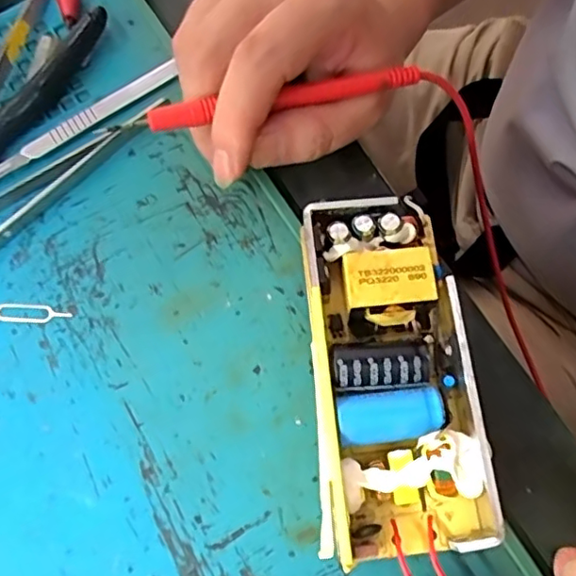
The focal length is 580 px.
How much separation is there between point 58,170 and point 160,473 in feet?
0.458

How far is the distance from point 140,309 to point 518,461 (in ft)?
0.543

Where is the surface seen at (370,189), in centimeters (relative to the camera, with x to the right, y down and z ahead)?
(3.7, -4.4, 26.1)

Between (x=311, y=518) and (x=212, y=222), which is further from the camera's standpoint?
(x=212, y=222)

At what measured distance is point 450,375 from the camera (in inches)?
8.49

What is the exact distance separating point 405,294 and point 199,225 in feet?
0.323

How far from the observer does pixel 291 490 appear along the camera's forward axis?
22.3cm

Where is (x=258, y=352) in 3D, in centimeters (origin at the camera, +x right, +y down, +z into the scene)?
(-1.2, 2.7, 24.2)

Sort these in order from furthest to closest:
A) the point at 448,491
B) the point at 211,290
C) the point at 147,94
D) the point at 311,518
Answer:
the point at 147,94 → the point at 211,290 → the point at 311,518 → the point at 448,491

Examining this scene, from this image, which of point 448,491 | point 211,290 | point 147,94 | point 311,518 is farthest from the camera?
point 147,94

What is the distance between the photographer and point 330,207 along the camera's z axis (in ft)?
0.763

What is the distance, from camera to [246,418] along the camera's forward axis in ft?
0.769

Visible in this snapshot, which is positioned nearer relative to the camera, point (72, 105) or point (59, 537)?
point (59, 537)

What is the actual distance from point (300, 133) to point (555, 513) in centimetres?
17.6

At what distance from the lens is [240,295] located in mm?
249

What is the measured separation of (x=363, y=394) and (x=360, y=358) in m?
0.013

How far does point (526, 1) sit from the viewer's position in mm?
558

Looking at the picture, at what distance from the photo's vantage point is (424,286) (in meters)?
0.218

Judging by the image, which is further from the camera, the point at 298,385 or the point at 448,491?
the point at 298,385

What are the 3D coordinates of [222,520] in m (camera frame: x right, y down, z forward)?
(-0.025, 0.089, 0.222)

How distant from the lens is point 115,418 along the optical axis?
23.8 cm

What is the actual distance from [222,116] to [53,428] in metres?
0.140

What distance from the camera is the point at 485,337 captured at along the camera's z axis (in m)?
0.238
